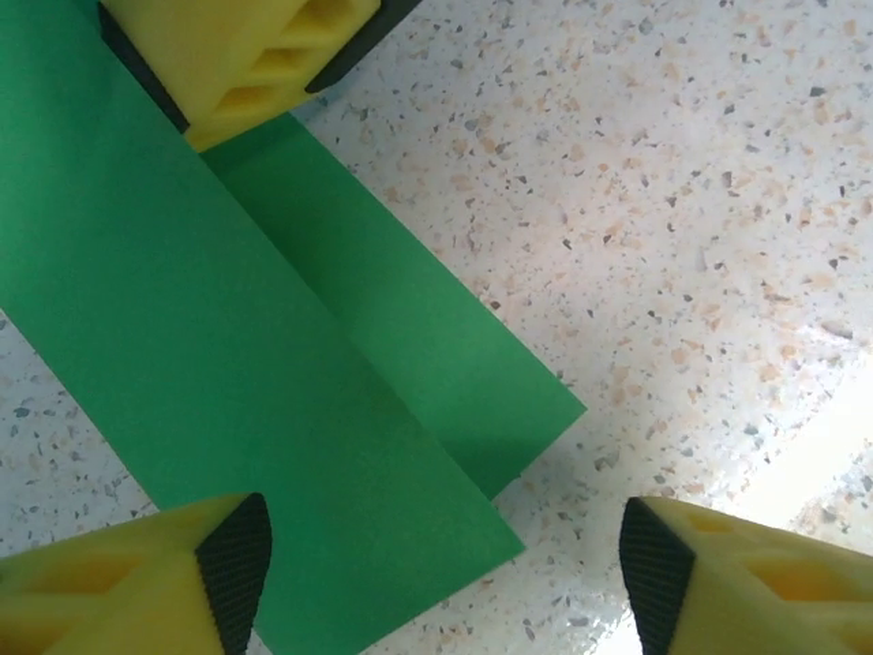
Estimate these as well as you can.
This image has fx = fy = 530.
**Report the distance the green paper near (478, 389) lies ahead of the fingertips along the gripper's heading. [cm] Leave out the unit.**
4.0

